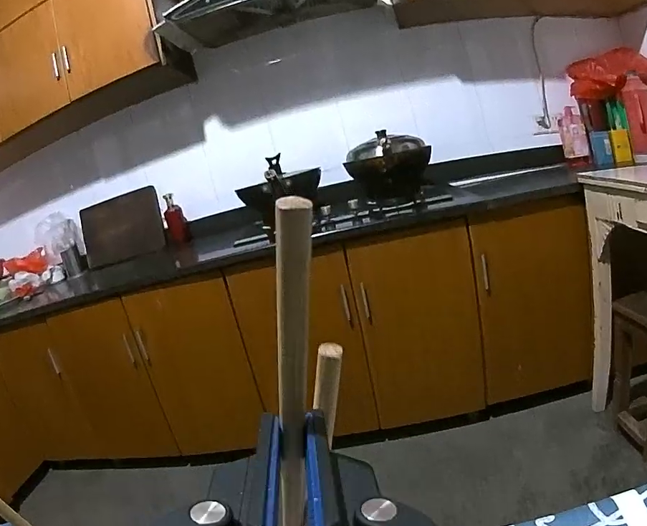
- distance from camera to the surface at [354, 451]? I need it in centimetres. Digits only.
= 144.4
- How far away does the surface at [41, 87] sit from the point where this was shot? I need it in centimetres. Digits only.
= 142.9
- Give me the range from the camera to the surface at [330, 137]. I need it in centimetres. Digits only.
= 178.6
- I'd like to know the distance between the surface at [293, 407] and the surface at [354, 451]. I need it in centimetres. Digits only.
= 147.9
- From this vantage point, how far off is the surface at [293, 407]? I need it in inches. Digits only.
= 4.1
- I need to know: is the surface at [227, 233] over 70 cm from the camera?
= yes
